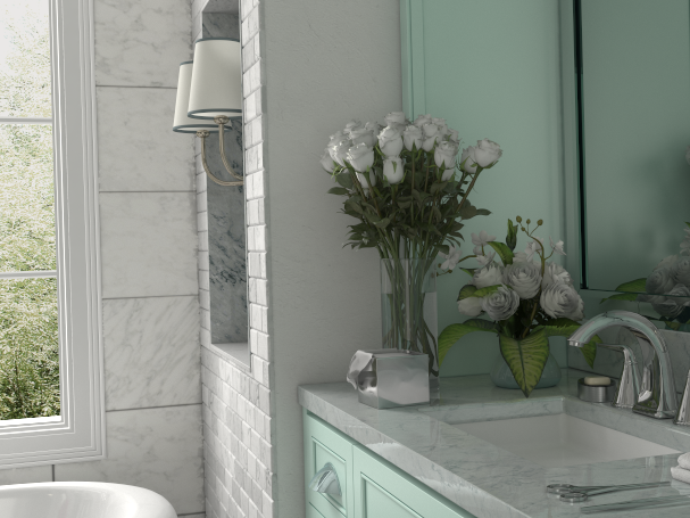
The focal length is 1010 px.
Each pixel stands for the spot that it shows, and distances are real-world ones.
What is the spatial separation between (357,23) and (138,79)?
129cm

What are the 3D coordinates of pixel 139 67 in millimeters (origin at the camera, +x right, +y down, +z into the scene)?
(-712, -665, 3562)

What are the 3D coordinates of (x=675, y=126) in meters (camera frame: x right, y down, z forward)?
(0.72, -0.29, 2.13)

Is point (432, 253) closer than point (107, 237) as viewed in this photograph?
Yes

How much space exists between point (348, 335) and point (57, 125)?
152 cm

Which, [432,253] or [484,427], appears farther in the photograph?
[432,253]

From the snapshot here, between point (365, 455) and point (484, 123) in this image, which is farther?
point (484, 123)

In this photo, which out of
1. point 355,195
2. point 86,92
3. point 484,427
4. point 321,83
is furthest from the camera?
point 86,92

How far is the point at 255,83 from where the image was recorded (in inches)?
99.1

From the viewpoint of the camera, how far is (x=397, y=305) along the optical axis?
2267 millimetres

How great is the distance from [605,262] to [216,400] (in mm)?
1431

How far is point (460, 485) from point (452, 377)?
1057mm

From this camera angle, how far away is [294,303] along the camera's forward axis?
2.48 m

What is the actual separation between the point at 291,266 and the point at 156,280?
4.03ft

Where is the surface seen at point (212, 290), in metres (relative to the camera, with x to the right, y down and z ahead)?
(-0.43, 0.10, 3.36)

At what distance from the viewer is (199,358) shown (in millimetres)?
3631

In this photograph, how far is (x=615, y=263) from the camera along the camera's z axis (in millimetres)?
2394

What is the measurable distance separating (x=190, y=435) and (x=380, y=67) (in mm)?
1675

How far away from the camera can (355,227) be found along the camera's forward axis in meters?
2.33

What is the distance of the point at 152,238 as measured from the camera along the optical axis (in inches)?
141

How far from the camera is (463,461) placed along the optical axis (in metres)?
1.57

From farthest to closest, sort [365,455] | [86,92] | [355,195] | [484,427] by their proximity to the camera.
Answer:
[86,92] > [355,195] > [484,427] > [365,455]

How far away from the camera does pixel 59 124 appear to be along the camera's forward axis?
11.5ft
